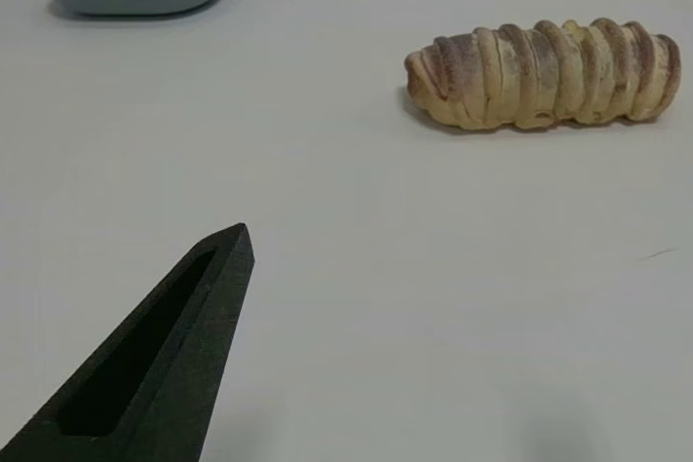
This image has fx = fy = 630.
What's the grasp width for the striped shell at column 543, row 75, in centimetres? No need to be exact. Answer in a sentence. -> Width-wise, the striped shell at column 543, row 75 comes in at 6 cm.
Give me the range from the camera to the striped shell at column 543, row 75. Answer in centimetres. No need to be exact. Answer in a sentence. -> The camera is separated from the striped shell at column 543, row 75 by 33 cm.
